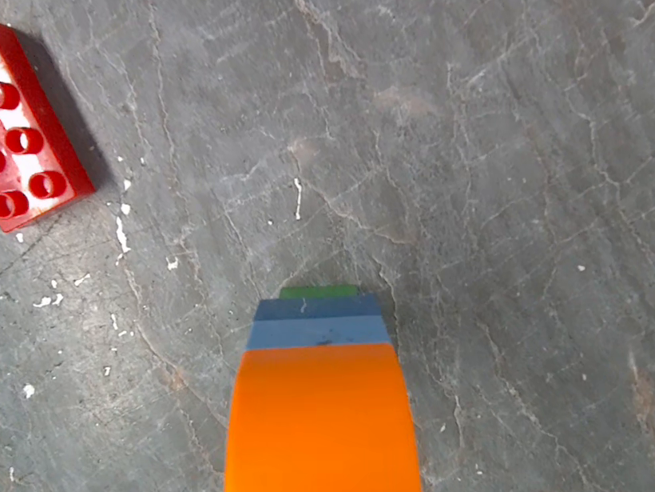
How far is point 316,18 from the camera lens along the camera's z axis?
0.209 meters

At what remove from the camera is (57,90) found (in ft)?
0.693

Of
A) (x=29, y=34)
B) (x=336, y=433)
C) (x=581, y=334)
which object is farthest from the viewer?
(x=581, y=334)

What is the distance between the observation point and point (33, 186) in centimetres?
19.4

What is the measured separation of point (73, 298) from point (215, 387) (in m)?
0.069

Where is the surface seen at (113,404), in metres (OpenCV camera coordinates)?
(-0.094, 0.066, 0.232)

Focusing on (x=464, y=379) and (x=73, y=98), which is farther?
(x=464, y=379)

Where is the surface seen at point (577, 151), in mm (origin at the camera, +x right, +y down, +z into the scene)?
(101, -35, 220)

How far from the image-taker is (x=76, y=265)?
0.222 meters

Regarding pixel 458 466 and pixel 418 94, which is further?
pixel 458 466

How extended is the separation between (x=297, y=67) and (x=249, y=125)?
28 millimetres

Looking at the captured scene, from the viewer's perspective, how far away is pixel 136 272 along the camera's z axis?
22.3 centimetres

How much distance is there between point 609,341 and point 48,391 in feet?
0.808

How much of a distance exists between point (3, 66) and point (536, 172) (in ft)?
0.665

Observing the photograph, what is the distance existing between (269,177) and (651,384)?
0.189 metres

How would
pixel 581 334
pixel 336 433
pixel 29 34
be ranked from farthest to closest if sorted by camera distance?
pixel 581 334 → pixel 29 34 → pixel 336 433

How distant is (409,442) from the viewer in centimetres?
9.0

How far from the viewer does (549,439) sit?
9.44 inches

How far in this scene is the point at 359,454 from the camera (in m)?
0.088

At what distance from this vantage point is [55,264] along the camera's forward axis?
8.73 inches

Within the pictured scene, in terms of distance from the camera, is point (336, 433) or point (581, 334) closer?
point (336, 433)

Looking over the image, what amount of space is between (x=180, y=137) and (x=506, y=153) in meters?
0.130

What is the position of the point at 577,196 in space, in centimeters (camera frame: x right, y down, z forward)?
(10.3, -1.8, 22.3)
